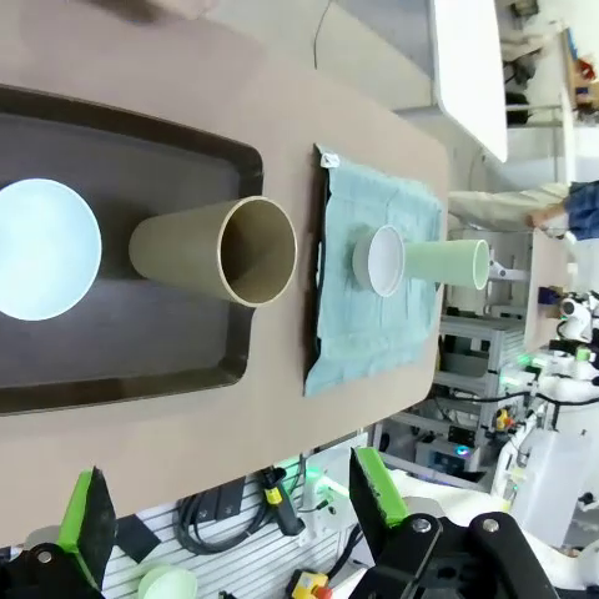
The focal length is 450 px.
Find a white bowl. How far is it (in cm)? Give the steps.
Location: (379, 255)
Opposite edges: (378, 228), (378, 293)
Size in pixels = 293 - 228 = 65 px
True size ≈ 10.4 cm
Distance = focal length · true size / size in pixels = 450 · 10.4 / 65 = 72.0 cm
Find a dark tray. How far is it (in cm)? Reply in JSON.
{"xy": [141, 337], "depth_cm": 47.1}
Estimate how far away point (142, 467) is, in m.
0.494
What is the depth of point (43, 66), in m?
0.351
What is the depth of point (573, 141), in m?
2.622
